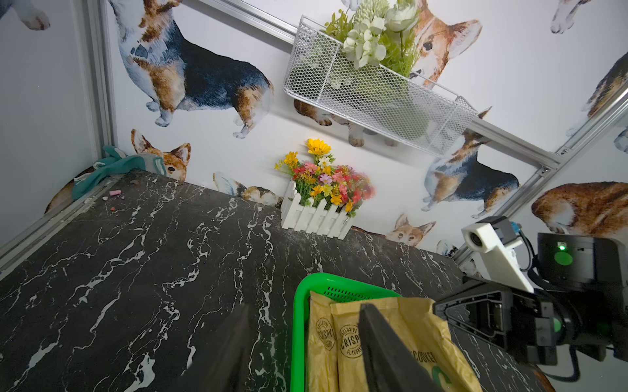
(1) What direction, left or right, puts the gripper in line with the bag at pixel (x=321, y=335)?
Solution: Right.
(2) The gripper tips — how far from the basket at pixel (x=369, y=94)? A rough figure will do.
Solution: 41 cm.
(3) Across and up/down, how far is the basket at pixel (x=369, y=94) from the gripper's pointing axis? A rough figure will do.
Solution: Right: 12 cm; up: 5 cm.
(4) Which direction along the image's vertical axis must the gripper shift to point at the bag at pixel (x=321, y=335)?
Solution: Down.
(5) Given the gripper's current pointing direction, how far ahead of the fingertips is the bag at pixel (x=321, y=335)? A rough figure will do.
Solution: 15 cm.
